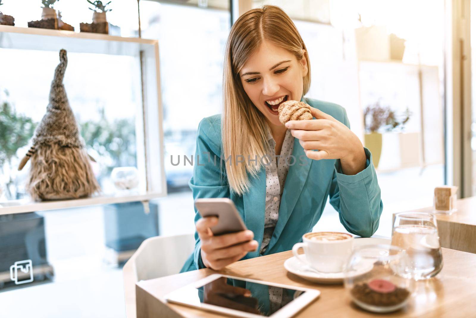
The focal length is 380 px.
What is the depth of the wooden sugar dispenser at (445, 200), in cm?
156.2
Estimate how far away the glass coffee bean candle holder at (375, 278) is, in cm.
56.2
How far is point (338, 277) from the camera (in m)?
0.69
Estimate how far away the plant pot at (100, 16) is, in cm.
156.3
